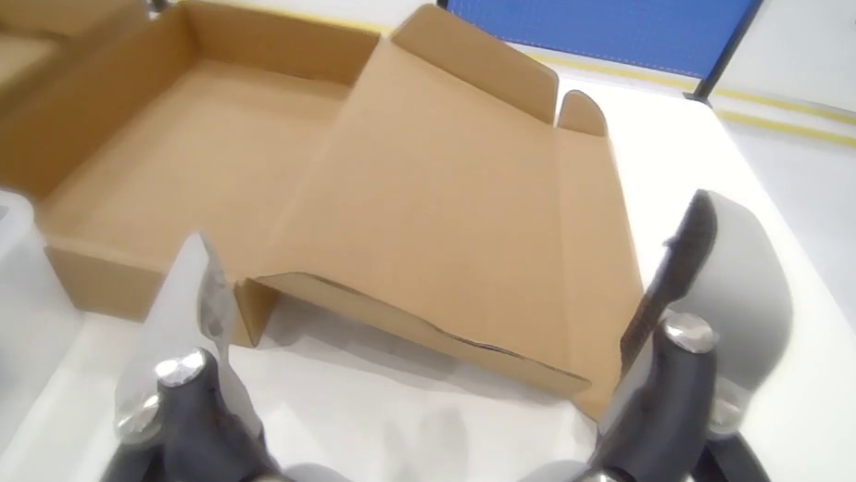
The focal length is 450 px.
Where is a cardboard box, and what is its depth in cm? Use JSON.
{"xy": [407, 182], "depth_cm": 33.2}
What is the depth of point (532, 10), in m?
2.280
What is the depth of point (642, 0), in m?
2.225
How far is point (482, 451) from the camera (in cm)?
25.3
